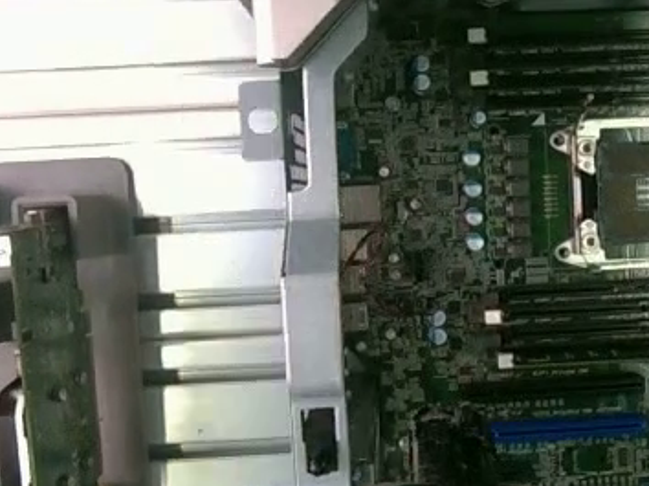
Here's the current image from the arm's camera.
If I drew a straight line from point x=301, y=241 to the gpu near x=52, y=382, how long would it be in cm?
17.0 centimetres
By what amount is point x=237, y=131 deeper than point x=301, y=241 in cm?
16.2 centimetres
Taking 20 centimetres as the threshold, is the gpu near x=52, y=382 beyond it from the camera? True or false?
True
